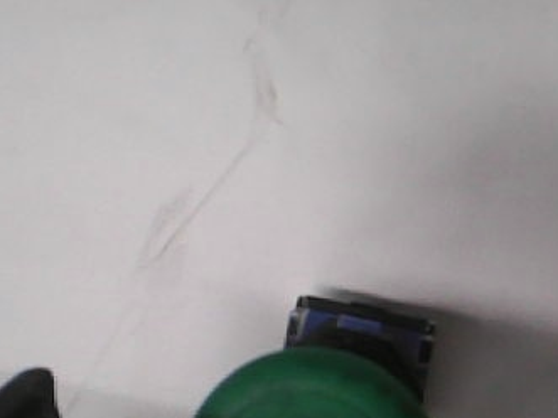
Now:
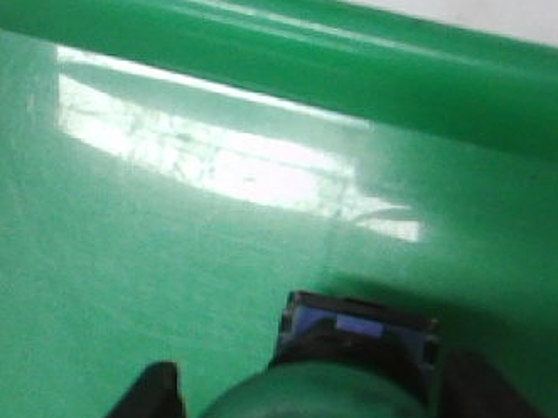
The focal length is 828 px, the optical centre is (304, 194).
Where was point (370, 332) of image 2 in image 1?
moved
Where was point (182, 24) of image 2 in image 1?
out of view
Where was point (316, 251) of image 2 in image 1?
out of view
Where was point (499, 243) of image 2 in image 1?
out of view
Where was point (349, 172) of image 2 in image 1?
out of view
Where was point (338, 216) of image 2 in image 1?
out of view
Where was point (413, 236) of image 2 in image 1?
out of view
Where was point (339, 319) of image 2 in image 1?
moved
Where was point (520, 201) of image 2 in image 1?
out of view
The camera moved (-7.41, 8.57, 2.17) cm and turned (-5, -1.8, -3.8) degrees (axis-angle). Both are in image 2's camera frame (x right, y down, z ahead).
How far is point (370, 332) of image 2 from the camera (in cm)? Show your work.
Match in image 1: it moved, so can't triangulate
Estimated depth: about 12.9 cm
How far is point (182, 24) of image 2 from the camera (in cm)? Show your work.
Match in image 1: out of view, so can't triangulate
Estimated depth: about 16.9 cm
